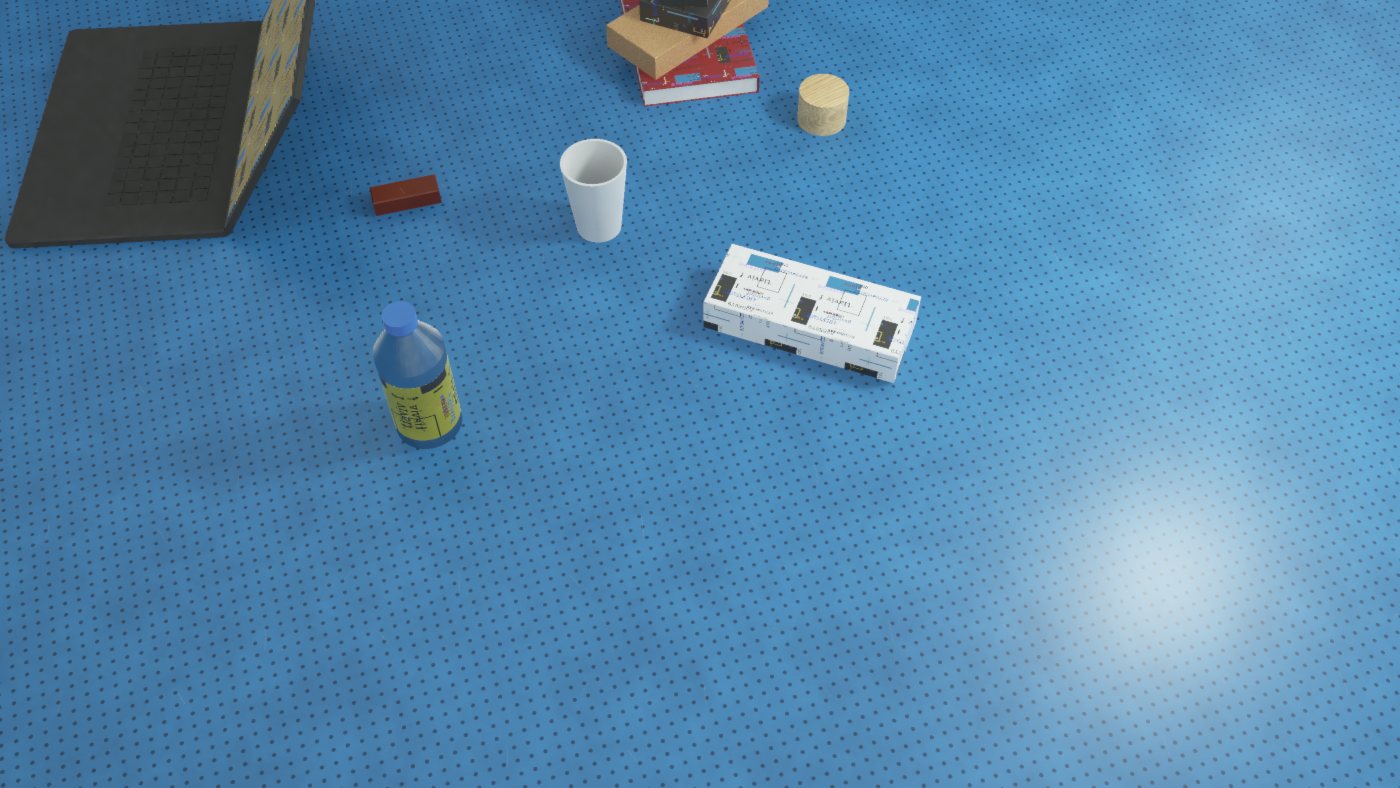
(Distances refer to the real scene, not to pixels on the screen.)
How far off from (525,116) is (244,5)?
42.5cm

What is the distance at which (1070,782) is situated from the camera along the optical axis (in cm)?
111.9

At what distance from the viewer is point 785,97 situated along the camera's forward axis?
1.609 meters

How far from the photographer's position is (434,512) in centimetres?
127.2

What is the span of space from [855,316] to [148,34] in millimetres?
961

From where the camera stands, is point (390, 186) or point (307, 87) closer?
point (390, 186)

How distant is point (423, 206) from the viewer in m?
1.502

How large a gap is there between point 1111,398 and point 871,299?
10.20 inches

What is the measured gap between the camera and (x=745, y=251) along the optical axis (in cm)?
140.8

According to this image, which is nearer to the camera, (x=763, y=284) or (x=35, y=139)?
(x=763, y=284)

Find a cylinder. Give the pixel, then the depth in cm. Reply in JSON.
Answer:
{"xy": [822, 104], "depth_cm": 153.8}

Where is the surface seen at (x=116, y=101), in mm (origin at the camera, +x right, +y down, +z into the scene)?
(-688, -345, 1587)

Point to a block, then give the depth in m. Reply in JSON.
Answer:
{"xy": [405, 195], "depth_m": 1.485}

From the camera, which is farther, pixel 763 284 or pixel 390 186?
pixel 390 186

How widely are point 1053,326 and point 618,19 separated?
2.071ft

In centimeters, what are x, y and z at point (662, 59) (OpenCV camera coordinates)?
(-4.4, -39.1, 157.5)

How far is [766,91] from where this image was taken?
5.299ft

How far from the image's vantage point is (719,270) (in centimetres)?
139.2

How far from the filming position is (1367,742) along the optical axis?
1.139 m
